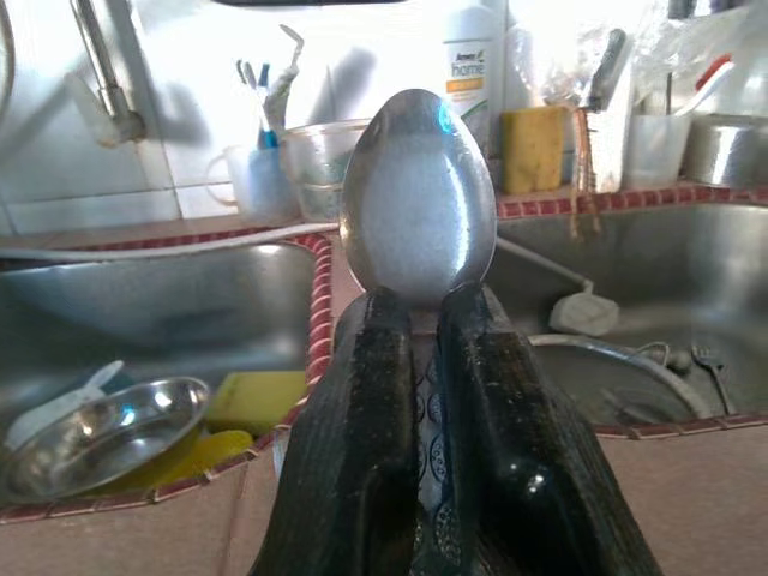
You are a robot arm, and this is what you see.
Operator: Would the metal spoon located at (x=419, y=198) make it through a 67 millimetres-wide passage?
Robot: yep
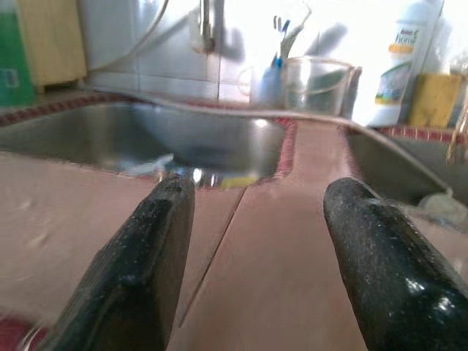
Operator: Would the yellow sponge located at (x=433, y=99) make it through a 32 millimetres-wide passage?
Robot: nope
